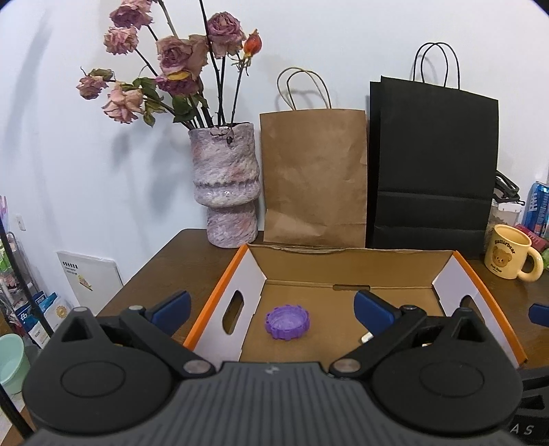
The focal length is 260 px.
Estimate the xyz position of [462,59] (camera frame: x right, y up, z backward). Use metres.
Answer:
(0.420, 0.377, -0.353)

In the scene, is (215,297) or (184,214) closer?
(215,297)

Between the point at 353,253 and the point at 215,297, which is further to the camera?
the point at 353,253

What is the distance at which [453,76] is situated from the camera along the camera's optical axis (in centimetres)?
37.9

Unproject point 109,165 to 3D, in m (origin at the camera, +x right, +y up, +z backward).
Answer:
(-0.481, 0.185, -0.626)

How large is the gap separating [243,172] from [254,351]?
0.31 meters

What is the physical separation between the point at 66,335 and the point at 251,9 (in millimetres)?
615

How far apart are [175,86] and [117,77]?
383 millimetres

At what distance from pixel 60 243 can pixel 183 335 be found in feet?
3.16

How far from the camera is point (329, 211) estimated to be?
48.4cm

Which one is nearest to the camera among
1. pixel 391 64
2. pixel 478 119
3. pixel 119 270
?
pixel 478 119

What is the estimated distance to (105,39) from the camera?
299mm

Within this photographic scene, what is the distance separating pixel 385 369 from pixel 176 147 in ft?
2.05

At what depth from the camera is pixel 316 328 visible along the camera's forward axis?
1.015ft

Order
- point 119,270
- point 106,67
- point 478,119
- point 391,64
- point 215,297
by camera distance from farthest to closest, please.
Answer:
point 119,270 → point 106,67 → point 391,64 → point 478,119 → point 215,297

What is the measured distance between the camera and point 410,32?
0.36 metres

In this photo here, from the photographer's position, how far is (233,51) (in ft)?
1.02

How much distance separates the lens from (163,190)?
0.63m

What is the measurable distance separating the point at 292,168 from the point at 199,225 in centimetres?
29.9

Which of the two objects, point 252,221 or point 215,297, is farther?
point 252,221

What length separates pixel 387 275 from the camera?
362mm

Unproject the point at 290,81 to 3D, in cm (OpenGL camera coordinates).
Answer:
(3.5, 30.5, -46.5)

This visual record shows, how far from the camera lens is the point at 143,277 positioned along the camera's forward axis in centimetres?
42.9
